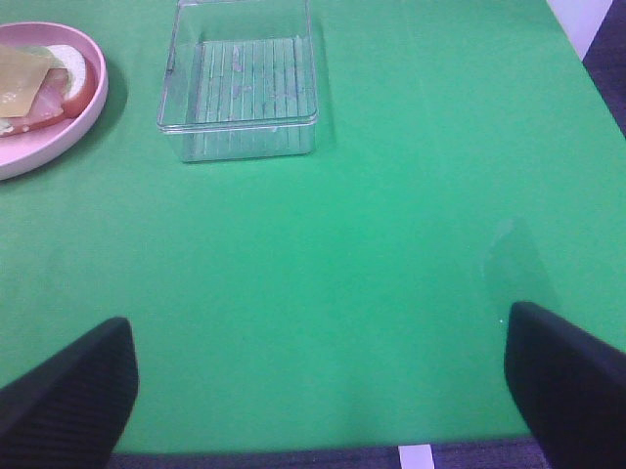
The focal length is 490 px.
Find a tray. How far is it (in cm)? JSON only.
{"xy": [240, 136], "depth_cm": 41.2}
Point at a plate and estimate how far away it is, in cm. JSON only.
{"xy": [60, 132], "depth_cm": 45.0}
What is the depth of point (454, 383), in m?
0.324
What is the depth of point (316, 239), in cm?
38.7
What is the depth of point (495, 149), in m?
0.437
